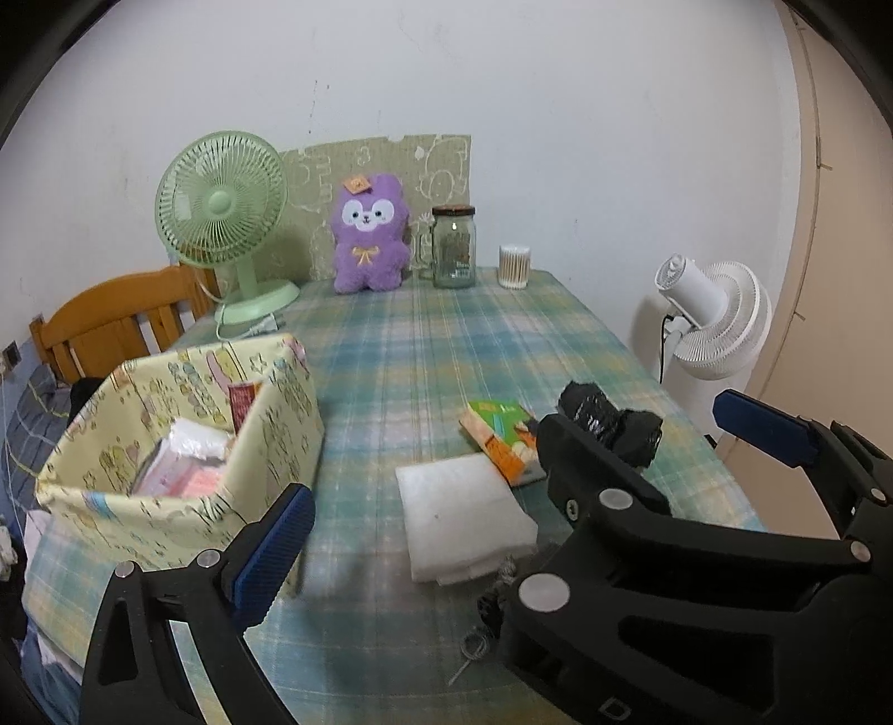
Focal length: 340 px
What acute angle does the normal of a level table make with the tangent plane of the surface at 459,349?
90 deg
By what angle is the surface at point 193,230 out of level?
86 deg
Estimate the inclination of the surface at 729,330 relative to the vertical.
28 deg
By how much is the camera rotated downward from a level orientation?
32 deg
